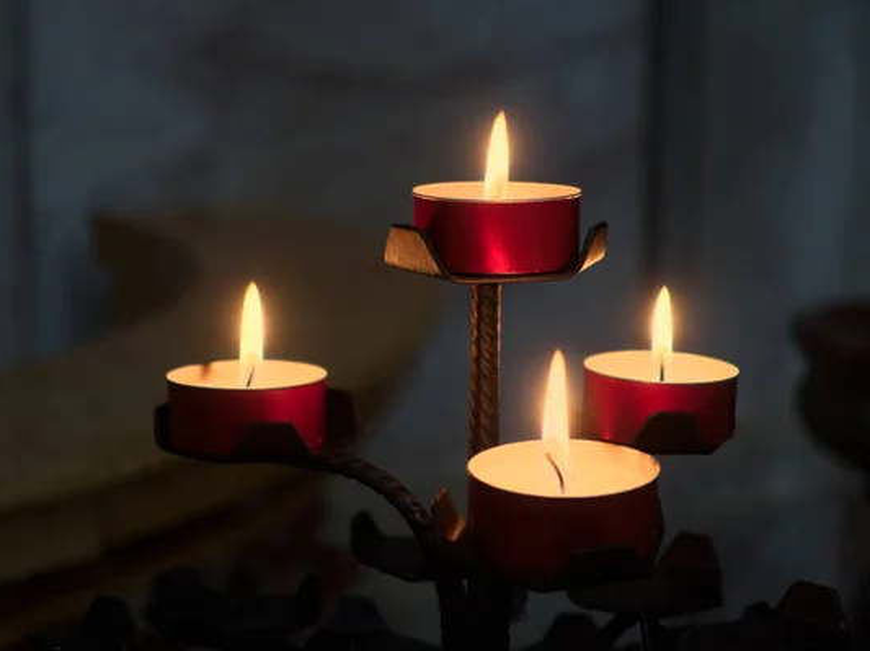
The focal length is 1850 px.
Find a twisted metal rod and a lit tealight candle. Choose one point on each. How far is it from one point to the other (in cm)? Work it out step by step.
Twisted metal rod: at (483, 367), depth ≈ 42.7 cm
Lit tealight candle: at (560, 496), depth ≈ 36.4 cm
Offset across the image ≈ 2.7 cm
Depth offset = 42.7 − 36.4 = 6.3 cm
Distance = √(offset across the image² + depth offset²) = √(2.7² + 6.3²) = 6.9 cm
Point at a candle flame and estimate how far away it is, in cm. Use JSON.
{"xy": [557, 416], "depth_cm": 38.9}
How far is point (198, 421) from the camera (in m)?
0.418
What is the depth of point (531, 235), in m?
0.401
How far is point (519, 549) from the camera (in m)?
0.365
